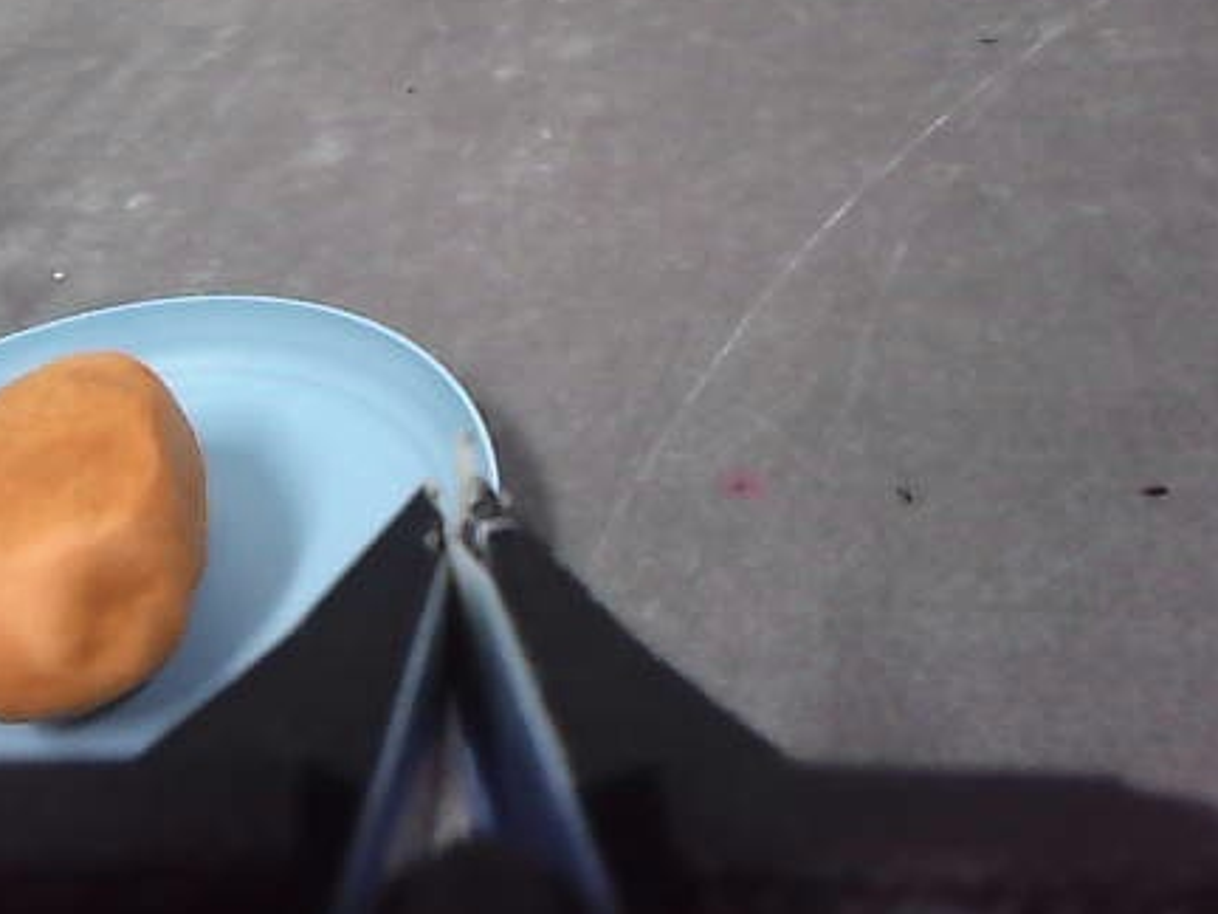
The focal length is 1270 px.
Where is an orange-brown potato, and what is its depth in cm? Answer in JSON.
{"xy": [74, 506], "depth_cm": 25.1}
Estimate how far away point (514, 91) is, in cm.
51.1
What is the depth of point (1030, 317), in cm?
33.9
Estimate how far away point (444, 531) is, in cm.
11.5
